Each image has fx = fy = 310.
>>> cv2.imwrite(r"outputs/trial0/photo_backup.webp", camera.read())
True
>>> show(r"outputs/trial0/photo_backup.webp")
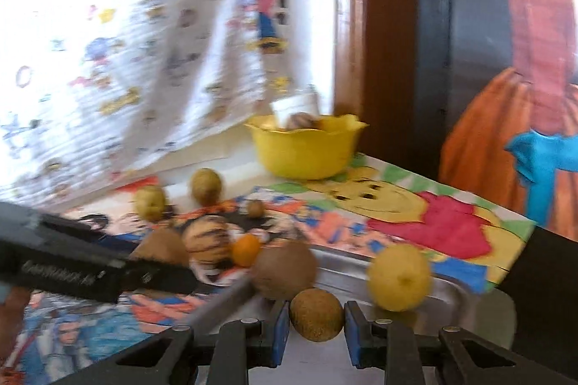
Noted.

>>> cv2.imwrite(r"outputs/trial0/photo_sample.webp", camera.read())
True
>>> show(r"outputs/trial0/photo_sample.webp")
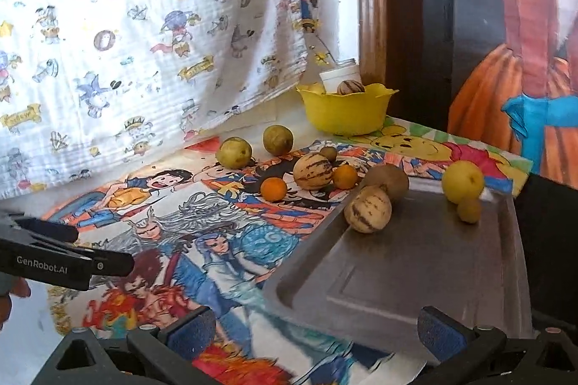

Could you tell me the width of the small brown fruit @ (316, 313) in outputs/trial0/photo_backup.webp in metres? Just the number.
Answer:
0.025
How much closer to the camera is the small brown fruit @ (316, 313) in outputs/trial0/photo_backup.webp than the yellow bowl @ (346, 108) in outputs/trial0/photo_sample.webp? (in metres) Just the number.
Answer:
0.431
